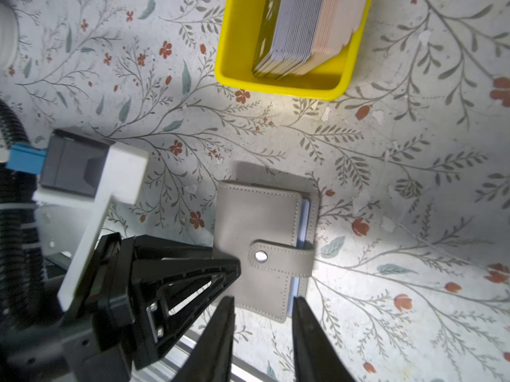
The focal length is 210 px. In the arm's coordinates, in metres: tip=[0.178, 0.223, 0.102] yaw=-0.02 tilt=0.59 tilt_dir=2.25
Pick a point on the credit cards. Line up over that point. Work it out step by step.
Credit cards: at (299, 33)
Where the gripper would land: (301, 254)
Gap right in the picture ≈ 0.006 m
Gap up in the picture ≈ 0.136 m
Picture right, in the arm's axes = (cos(yaw), sin(yaw)) = (cos(-0.02), sin(-0.02)) = (1.000, -0.020)
Picture up, in the arm's axes = (-sin(yaw), cos(yaw)) = (0.020, 1.000)
Move = gap right * picture right + gap up * picture up = 0.006 * (1.000, -0.020) + 0.136 * (0.020, 1.000) = (0.009, 0.136) m
New position = tip + move = (0.178, 0.223) + (0.009, 0.136) = (0.187, 0.359) m
Distance to move = sqrt(0.009^2 + 0.136^2) = 0.136 m
Lined up already (within 0.02 m)? 0.136 >= 0.02, so no
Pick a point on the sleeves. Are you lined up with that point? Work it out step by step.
Sleeves: at (304, 225)
Where the gripper would land: (301, 254)
Gap right in the picture ≈ 0.003 m
Gap up in the picture ≈ 0.021 m
Picture right, in the arm's axes = (cos(yaw), sin(yaw)) = (cos(-0.02), sin(-0.02)) = (1.000, -0.020)
Picture up, in the arm's axes = (-sin(yaw), cos(yaw)) = (0.020, 1.000)
Move = gap right * picture right + gap up * picture up = 0.003 * (1.000, -0.020) + 0.021 * (0.020, 1.000) = (0.003, 0.021) m
New position = tip + move = (0.178, 0.223) + (0.003, 0.021) = (0.181, 0.244) m
Distance to move = sqrt(0.003^2 + 0.021^2) = 0.021 m
Lined up (within 0.02 m)? 0.021 >= 0.02, so no
